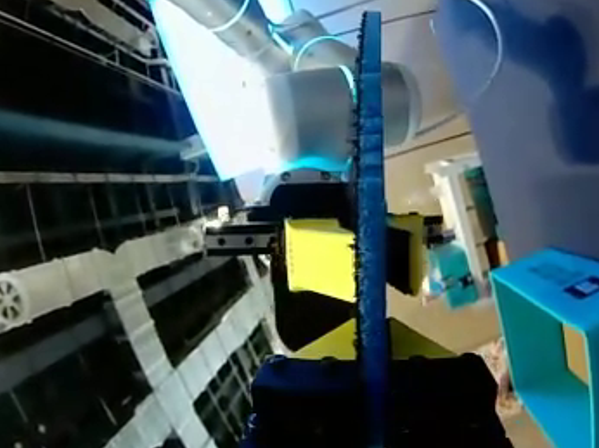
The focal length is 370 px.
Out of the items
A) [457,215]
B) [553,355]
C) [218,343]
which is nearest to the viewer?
[553,355]

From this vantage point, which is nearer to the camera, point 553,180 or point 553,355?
point 553,180

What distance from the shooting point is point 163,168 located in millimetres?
5351

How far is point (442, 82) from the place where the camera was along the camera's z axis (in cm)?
196.7

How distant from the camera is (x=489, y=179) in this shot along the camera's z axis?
86.9 centimetres

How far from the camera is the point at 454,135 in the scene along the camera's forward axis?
2075 mm

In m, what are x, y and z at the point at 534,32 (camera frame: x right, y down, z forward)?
(0.342, -0.287, 0.409)

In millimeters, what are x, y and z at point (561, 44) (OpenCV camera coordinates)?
(343, -238, 352)

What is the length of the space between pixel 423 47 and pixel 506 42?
1628 mm

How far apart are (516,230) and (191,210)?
217.23 inches

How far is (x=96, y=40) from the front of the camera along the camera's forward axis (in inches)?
171.25

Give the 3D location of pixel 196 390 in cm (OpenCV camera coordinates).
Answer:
(-152.6, 231.8, 463.9)

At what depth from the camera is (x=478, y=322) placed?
8.178ft

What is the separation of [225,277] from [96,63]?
4000mm

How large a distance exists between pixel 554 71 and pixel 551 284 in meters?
0.319

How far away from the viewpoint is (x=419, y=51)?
1.926 metres

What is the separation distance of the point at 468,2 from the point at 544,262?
549 millimetres

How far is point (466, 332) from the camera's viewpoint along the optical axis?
2.531 meters

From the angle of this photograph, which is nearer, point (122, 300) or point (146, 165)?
point (122, 300)

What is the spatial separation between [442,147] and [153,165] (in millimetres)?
4371

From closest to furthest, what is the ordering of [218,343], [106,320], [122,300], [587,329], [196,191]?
[587,329] → [106,320] → [122,300] → [218,343] → [196,191]

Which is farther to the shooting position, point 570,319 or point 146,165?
point 146,165

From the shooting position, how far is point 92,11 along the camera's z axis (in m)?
4.159
